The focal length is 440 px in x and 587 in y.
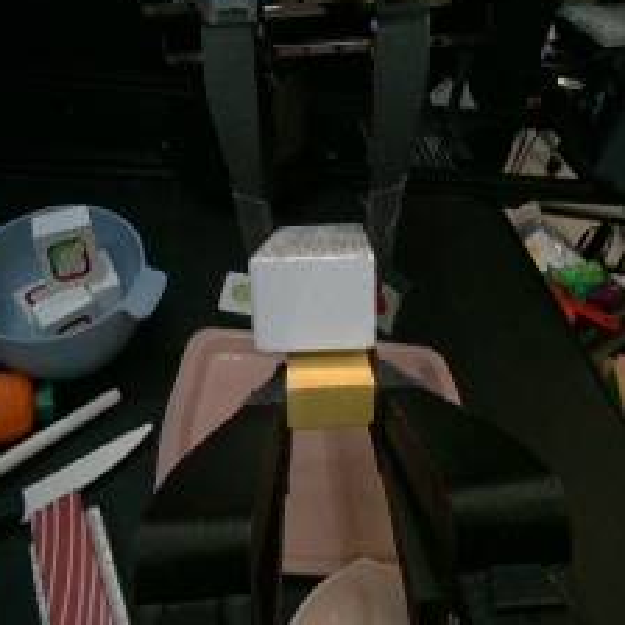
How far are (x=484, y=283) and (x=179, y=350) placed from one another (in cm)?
32.2

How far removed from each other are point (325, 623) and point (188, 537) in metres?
0.20

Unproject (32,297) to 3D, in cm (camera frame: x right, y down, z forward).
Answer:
(-21.9, -0.9, 34.3)

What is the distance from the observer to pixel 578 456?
1.178 feet

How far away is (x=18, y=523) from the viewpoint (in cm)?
27.3

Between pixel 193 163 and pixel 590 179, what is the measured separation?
53.9cm

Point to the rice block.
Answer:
(319, 285)

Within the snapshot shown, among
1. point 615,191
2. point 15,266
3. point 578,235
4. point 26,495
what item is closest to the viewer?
point 26,495

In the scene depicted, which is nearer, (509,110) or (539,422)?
(539,422)

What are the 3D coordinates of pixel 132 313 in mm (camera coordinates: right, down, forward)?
(-129, 1, 316)

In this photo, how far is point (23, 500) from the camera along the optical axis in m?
0.28

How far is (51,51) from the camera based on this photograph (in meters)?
0.63

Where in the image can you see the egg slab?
(333, 394)

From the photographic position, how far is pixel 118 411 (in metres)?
0.33

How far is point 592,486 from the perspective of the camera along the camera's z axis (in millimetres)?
344

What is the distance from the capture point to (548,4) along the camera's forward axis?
0.69m

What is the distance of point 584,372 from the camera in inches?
16.38

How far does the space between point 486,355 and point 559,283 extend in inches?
18.71

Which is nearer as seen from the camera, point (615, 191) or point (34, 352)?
point (34, 352)
